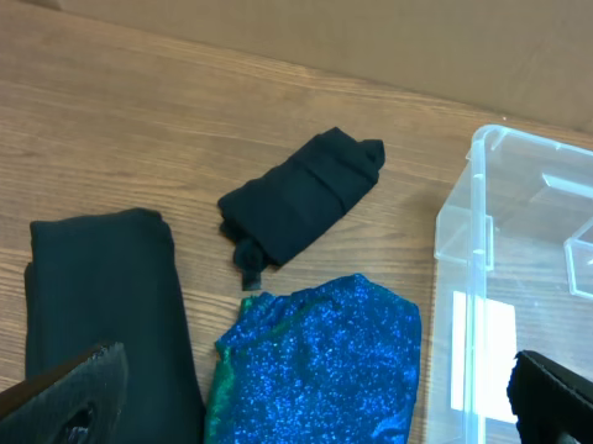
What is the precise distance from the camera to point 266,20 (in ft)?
1.841

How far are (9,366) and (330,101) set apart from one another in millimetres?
478

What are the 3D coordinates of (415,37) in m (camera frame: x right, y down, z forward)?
(0.164, -0.254, 0.541)

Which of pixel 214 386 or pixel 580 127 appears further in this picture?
pixel 580 127

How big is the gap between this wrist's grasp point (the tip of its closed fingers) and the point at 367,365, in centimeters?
26.4

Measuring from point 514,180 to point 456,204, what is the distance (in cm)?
7.5

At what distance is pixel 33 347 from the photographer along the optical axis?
33.7 cm

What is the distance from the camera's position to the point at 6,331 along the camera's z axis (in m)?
0.379

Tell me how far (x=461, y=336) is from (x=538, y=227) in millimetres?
200

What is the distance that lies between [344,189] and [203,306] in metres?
0.200

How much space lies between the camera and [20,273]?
407mm

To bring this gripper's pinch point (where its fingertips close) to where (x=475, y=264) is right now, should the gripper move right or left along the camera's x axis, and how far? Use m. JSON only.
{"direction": "right", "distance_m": 0.139}

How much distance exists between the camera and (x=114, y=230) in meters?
0.374

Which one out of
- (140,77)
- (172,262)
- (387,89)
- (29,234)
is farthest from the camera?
(387,89)

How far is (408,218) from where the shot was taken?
49.1cm

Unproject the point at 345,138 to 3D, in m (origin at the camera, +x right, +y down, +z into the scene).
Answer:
(0.059, -0.100, 0.480)

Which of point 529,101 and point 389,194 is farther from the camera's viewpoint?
point 529,101

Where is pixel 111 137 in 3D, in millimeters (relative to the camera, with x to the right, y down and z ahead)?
(-226, -104, 502)

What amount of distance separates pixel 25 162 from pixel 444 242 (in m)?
0.485

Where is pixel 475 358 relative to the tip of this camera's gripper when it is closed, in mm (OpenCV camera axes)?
(123, 63, 182)

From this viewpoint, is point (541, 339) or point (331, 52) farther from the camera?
point (331, 52)

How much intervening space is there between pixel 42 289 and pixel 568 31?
2.160 ft

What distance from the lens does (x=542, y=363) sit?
8.1 cm

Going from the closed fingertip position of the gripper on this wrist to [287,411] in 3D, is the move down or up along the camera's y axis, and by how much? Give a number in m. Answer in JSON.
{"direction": "down", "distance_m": 0.109}

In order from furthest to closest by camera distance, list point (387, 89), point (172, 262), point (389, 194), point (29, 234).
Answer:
point (387, 89), point (389, 194), point (29, 234), point (172, 262)

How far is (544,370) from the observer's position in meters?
0.079

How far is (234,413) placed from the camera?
0.299 m
